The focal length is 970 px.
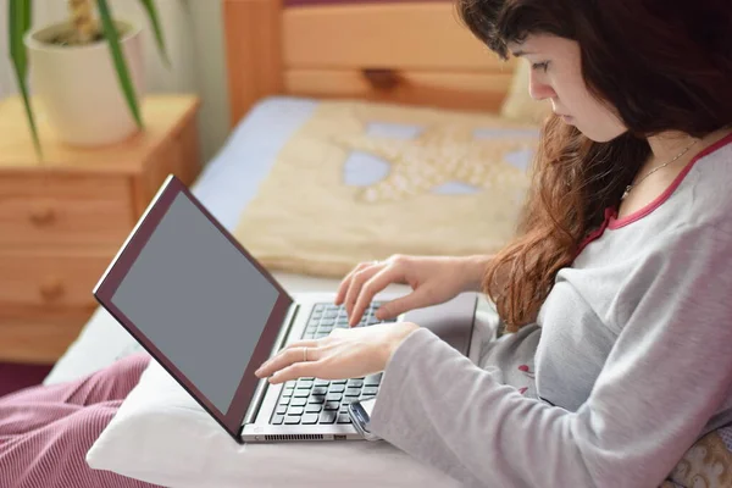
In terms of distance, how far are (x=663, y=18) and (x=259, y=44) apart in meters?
1.72

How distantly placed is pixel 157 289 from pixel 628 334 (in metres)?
0.49

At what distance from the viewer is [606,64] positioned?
81cm

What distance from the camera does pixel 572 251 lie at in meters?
1.09

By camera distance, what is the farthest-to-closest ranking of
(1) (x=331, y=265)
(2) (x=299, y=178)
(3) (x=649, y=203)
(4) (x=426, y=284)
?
1. (2) (x=299, y=178)
2. (1) (x=331, y=265)
3. (4) (x=426, y=284)
4. (3) (x=649, y=203)

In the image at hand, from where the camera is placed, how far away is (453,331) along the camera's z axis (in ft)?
3.92

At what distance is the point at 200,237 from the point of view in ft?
3.86

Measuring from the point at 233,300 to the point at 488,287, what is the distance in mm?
311

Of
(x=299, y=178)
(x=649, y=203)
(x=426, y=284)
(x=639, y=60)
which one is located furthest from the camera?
(x=299, y=178)

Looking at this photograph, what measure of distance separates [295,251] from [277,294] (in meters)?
0.38

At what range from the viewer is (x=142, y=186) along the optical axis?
81.0 inches

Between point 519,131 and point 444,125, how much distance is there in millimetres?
165

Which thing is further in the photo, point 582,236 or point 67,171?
point 67,171

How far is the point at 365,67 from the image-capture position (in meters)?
2.39

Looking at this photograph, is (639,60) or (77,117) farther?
(77,117)

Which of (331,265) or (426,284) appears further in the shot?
(331,265)

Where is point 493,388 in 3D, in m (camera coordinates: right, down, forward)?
(0.12, 0.14, 0.93)

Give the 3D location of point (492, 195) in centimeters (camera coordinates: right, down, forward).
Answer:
(24, -9, 182)

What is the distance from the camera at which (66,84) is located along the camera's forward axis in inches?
79.7

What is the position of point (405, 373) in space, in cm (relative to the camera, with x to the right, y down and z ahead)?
(4, 13, 96)

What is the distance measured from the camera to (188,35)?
2555 mm

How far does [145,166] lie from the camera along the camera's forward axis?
2055 mm

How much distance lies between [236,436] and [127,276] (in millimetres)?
200
